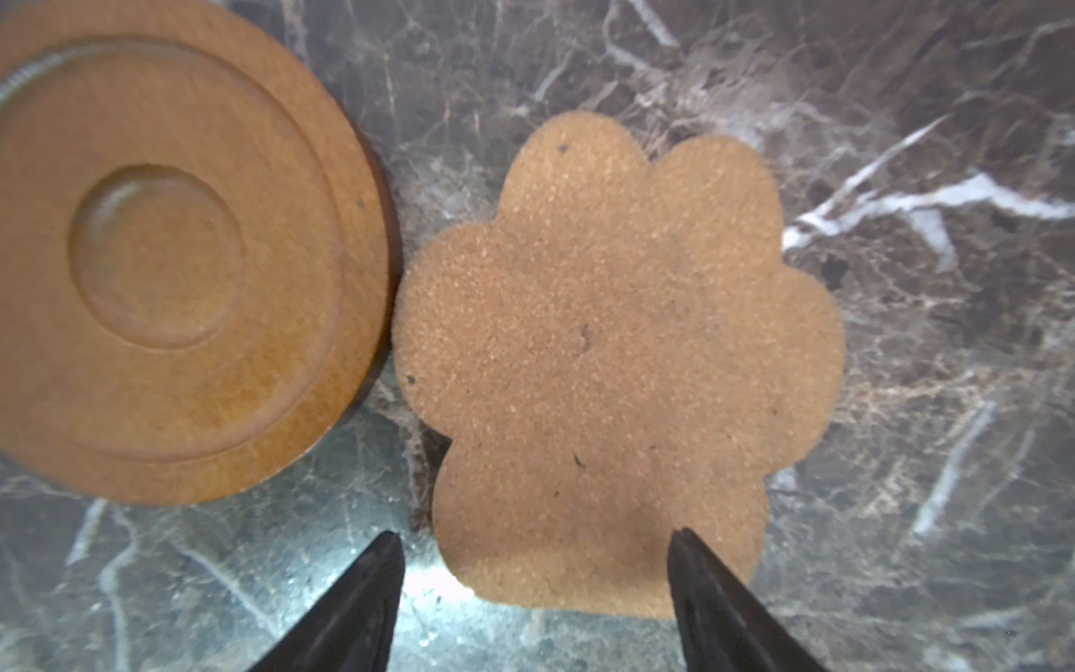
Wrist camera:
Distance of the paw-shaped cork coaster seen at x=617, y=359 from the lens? 9.4 cm
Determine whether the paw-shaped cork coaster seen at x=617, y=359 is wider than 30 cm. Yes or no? no
